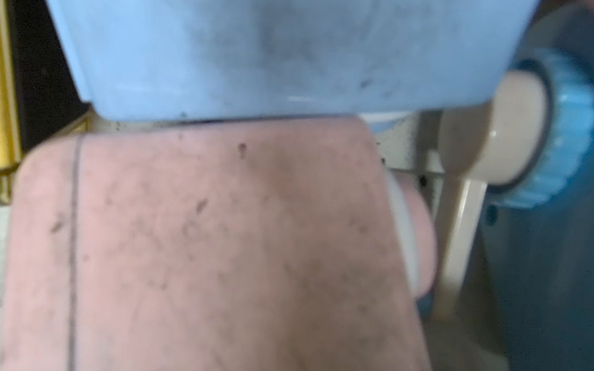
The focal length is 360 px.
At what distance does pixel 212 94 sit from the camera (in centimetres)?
5.7

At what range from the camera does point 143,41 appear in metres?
0.050

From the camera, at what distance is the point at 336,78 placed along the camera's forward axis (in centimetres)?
5.9

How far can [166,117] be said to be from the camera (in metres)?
0.057

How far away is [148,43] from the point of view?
0.051 m

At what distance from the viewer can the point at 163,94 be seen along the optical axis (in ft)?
0.182

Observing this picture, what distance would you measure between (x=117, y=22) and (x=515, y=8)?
58 millimetres

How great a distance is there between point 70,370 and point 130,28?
46 millimetres

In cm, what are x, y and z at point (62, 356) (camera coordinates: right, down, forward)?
(-3.2, 2.2, 4.4)

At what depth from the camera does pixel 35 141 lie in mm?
66

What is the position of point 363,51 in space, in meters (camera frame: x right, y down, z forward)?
(0.009, -0.019, 0.058)

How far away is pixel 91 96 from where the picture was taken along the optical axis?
53mm

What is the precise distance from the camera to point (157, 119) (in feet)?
0.190

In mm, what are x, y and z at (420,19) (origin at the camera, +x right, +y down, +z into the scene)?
(17, -22, 57)
